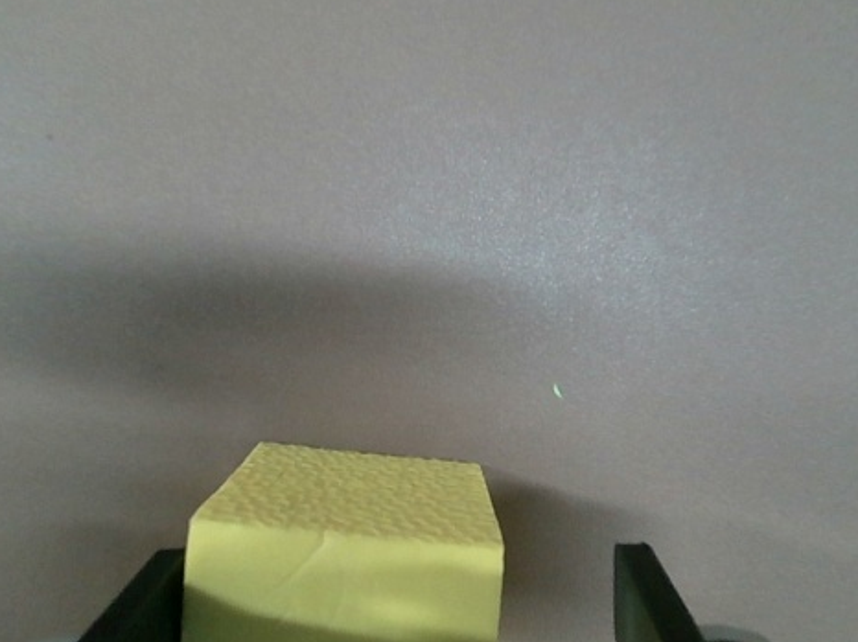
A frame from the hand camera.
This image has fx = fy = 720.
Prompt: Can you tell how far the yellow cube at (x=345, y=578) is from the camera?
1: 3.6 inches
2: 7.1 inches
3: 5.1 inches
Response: 3

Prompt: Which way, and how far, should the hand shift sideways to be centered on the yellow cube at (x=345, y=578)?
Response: Left by 0.4 inches

